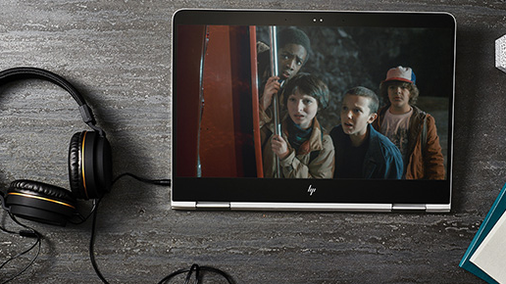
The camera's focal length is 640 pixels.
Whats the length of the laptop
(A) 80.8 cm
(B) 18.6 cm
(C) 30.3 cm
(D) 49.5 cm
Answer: C
